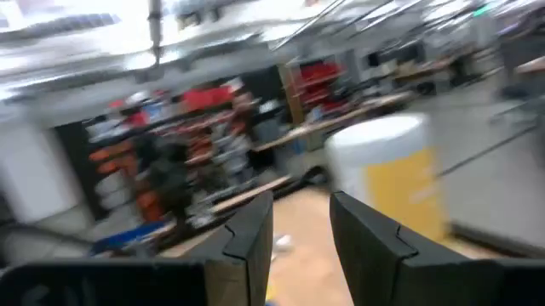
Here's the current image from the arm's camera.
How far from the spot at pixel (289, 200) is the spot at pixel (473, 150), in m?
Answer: about 2.906 m
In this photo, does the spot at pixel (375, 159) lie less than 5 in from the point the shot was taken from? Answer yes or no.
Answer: no
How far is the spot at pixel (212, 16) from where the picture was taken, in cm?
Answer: about 380.2 cm
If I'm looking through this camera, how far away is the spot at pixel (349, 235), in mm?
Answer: about 84 mm
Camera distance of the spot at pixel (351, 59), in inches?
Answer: about 176.7 in
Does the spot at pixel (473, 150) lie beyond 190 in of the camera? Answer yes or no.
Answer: no
